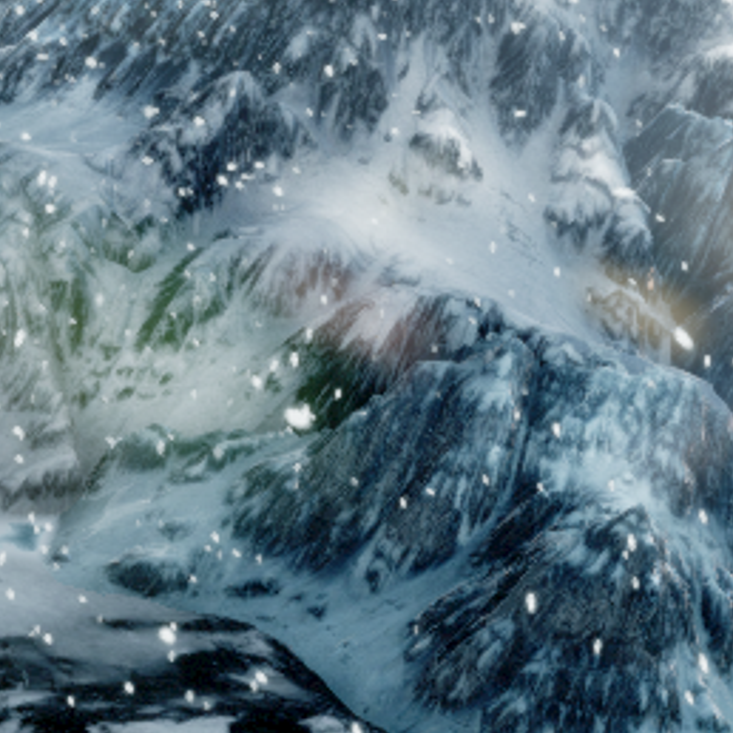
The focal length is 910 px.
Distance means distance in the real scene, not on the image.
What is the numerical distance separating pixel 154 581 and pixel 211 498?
171 centimetres

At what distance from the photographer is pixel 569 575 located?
35.2ft

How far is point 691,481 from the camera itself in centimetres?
1352

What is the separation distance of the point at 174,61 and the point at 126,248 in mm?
9373

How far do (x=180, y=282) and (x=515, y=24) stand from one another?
813 inches

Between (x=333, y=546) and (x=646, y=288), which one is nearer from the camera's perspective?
(x=333, y=546)

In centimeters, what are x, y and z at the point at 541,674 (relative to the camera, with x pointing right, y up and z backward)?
(202, -342, -1023)

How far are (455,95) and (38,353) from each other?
56.4 feet

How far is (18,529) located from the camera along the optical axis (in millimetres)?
13096

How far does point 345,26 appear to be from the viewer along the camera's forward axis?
2479 centimetres

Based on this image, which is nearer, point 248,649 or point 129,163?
point 248,649

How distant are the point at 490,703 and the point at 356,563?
9.46 feet

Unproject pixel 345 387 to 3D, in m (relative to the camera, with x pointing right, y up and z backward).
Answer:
(-0.22, -0.29, -14.42)

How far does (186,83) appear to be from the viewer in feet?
75.6

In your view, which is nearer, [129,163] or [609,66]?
[129,163]

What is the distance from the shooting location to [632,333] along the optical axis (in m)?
23.5

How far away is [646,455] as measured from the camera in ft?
43.6

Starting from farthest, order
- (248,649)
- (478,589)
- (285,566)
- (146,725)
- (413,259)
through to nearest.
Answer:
(413,259), (285,566), (478,589), (248,649), (146,725)

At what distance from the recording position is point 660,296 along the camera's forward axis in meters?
27.0

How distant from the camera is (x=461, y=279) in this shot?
67.8 ft

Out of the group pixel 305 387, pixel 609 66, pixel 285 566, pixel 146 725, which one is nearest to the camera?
pixel 146 725

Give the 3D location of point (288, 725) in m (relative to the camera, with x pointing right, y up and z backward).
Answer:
(-0.57, -2.97, -8.02)

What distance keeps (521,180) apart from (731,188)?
7.98 metres
